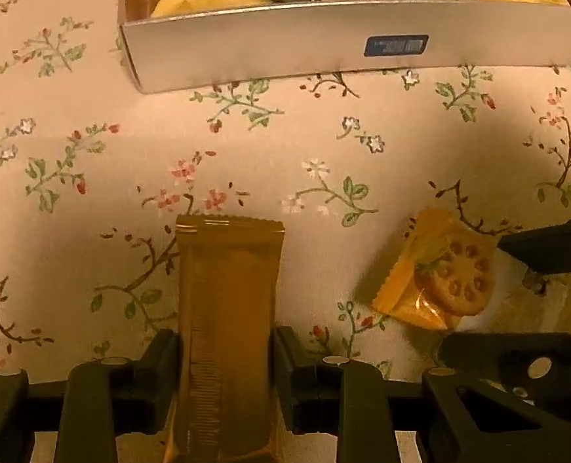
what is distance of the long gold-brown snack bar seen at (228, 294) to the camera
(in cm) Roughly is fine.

about 16cm

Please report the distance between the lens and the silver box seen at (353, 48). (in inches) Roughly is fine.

about 9in

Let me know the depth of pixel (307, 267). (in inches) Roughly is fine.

about 8in

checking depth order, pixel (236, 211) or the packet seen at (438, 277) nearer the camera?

the packet seen at (438, 277)

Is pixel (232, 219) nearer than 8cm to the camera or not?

no

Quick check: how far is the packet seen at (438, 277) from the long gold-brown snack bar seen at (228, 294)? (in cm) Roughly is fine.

about 7cm

